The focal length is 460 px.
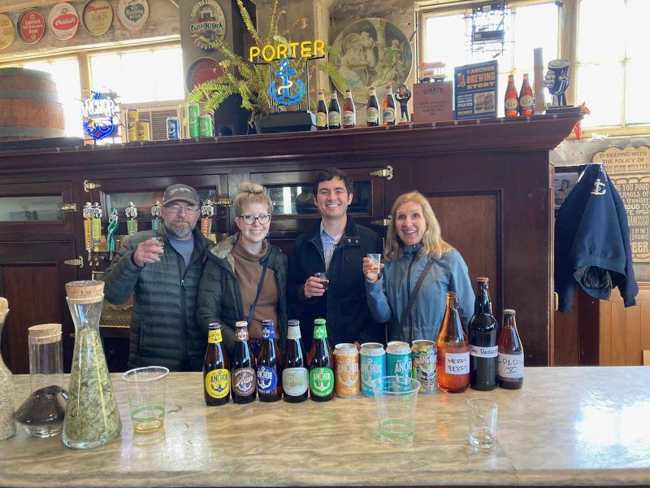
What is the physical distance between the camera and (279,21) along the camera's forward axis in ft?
14.3

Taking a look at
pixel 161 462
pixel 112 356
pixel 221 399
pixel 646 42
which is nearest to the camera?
pixel 161 462

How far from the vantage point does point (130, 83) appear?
18.5 feet

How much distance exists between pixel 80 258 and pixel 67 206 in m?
0.31

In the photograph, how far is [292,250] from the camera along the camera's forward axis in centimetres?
248

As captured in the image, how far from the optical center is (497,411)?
1.17 m

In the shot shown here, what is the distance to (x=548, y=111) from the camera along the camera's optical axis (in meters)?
2.13

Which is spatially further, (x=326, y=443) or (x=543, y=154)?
(x=543, y=154)

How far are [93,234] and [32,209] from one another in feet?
1.54

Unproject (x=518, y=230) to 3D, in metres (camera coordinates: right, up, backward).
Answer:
(0.95, 0.07, -2.27)

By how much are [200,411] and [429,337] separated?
1038 millimetres

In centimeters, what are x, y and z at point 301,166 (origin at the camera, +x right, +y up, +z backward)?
(-13, 41, -246)

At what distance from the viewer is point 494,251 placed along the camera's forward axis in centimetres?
232

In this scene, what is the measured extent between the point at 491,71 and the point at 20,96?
2.84 metres

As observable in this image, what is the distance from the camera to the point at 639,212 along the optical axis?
4.26m

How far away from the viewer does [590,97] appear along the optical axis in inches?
175

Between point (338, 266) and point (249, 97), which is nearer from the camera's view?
point (338, 266)

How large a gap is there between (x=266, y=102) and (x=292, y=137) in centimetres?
53

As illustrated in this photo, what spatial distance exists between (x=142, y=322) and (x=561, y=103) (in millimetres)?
2271

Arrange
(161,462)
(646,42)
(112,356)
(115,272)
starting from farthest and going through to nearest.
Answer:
(646,42)
(112,356)
(115,272)
(161,462)

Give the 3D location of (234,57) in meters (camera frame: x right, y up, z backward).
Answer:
(-0.57, 1.18, -2.93)

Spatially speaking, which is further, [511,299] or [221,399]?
[511,299]

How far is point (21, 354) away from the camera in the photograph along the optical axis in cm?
285
